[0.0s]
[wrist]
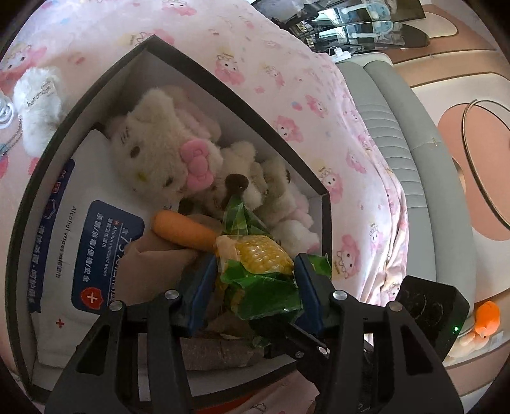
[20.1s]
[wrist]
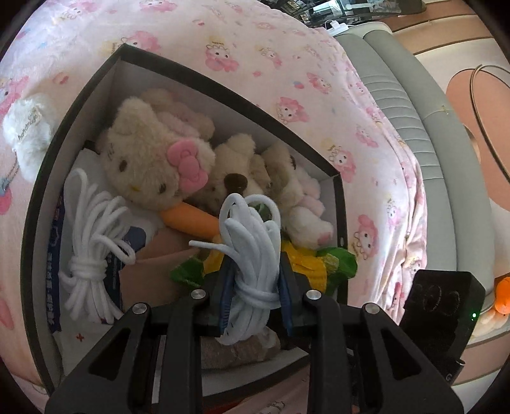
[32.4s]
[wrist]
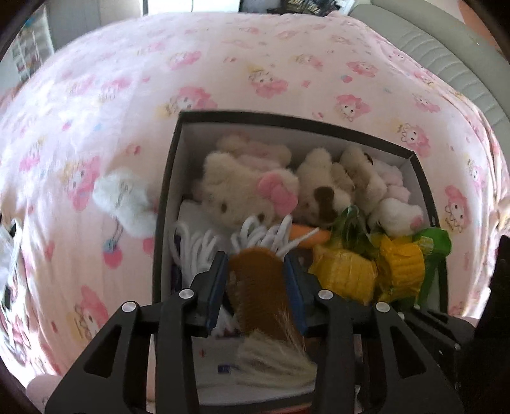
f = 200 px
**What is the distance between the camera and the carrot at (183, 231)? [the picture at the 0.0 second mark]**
13.1 cm

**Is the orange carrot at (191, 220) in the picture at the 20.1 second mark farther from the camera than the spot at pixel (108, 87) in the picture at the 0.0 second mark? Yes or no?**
yes

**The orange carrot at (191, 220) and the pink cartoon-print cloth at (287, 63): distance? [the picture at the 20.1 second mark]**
48.8 cm

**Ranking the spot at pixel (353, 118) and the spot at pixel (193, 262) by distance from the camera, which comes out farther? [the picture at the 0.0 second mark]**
the spot at pixel (353, 118)

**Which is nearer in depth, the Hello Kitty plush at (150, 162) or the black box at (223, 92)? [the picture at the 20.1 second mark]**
the Hello Kitty plush

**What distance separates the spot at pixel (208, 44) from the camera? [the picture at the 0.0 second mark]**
25.7 cm

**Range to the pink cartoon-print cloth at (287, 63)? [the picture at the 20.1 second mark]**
40.6 cm

